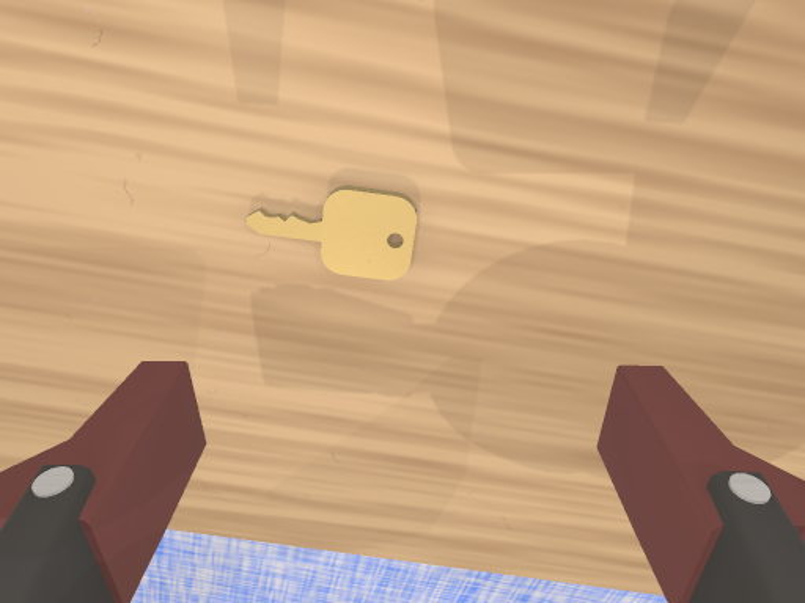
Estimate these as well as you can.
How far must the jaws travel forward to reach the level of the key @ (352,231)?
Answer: about 41 mm
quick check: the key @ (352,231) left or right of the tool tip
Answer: left
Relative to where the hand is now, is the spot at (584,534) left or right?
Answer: right
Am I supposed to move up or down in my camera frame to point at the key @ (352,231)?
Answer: up
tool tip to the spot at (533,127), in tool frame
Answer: right: 29 mm / up: 44 mm / forward: 42 mm
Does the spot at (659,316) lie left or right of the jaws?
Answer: right
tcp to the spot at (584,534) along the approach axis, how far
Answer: about 45 mm
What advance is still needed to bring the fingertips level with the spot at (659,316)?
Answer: about 43 mm
